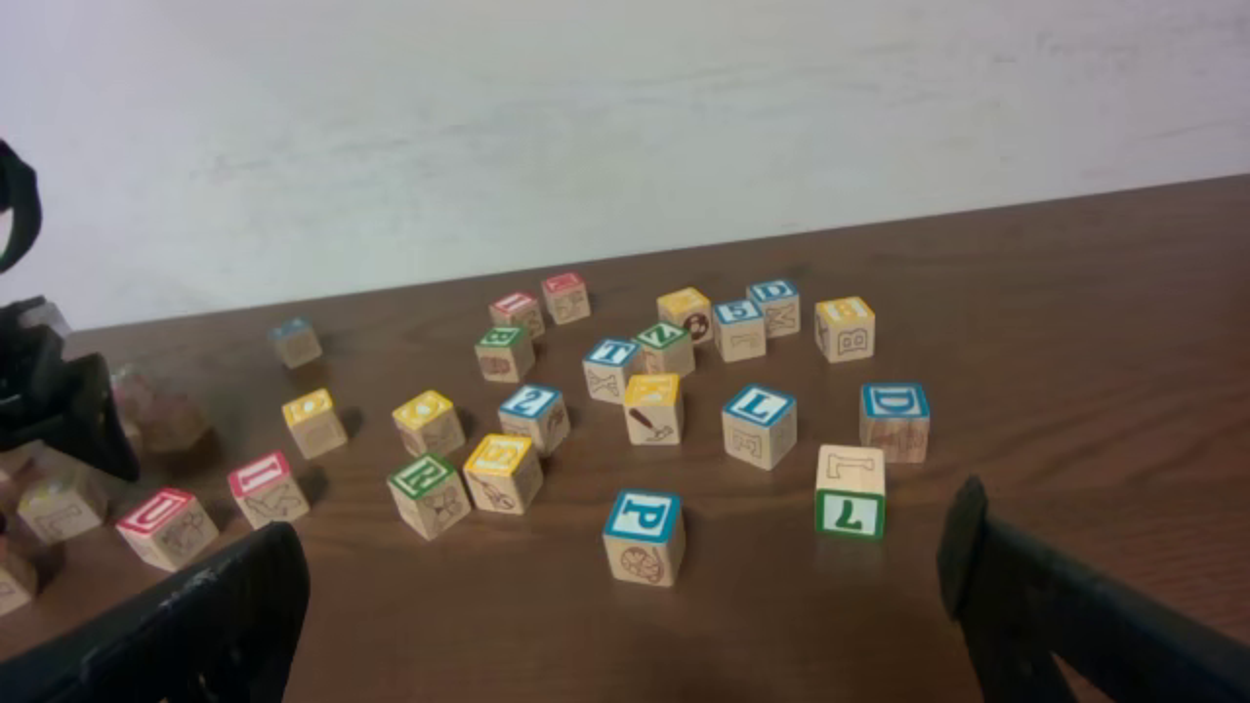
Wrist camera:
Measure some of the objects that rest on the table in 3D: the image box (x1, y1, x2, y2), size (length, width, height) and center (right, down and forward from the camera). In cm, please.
wooden alphabet block: [604, 490, 686, 586]; [3.2, 2.7, 3.2]; [1.1, 8.8, 29.6] cm
wooden alphabet block: [816, 445, 885, 539]; [2.9, 2.8, 3.2]; [10.6, 6.8, 30.2] cm

